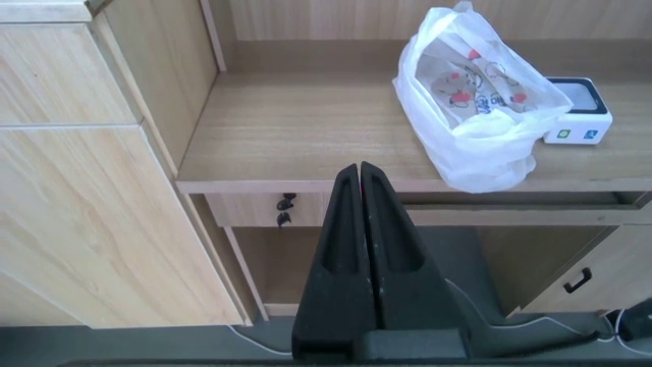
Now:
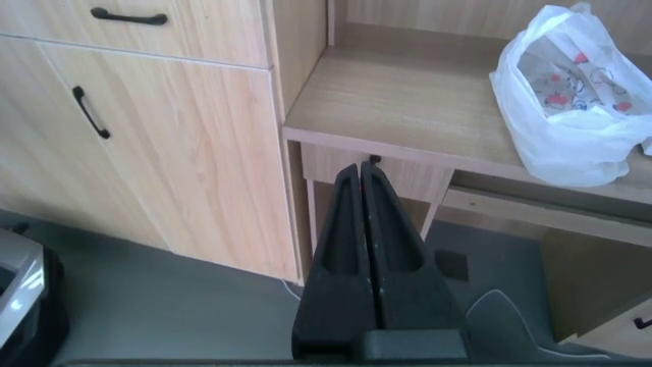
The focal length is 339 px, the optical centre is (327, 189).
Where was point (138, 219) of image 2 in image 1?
[34, 304]
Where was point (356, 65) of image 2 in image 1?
[254, 91]
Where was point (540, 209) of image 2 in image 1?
[465, 212]
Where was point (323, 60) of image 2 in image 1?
[216, 91]
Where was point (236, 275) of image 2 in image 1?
[176, 331]
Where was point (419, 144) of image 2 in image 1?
[332, 172]
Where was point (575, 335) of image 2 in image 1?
[518, 308]
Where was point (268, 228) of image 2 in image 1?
[194, 282]
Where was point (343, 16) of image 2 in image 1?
[232, 35]
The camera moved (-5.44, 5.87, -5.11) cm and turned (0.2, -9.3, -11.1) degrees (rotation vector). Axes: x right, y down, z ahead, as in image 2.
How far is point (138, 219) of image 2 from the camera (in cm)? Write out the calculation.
Same point in image 1: (34, 304)
Lens distortion: small
Without the rotation = (34, 304) rotated by (-0.2, 9.3, 11.1) degrees = (105, 245)
Disparity in x = 105 - 138 = -33 px
Pixels from centre = 105 - 327 = -222 px
Depth = (focal length * move right - pixels from centre * move ahead) / disparity = (339 * (-5.44) - (-222) * (-5.11)) / (-33) = (-1844.16 - 1134.42) / (-33) = -2978.58 / (-33) = 90.3 cm
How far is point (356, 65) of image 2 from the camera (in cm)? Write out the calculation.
Same point in image 1: (254, 91)
Lens distortion: small
Without the rotation = (254, 91) rotated by (-0.2, 9.3, 11.1) degrees = (329, 87)
Disparity in x = 329 - 356 = -27 px
Pixels from centre = 329 - 327 = 2 px
Depth = (focal length * move right - pixels from centre * move ahead) / disparity = (339 * (-5.44) - 2 * (-5.11)) / (-27) = (-1844.16 - (-10.22)) / (-27) = -1833.94 / (-27) = 67.9 cm
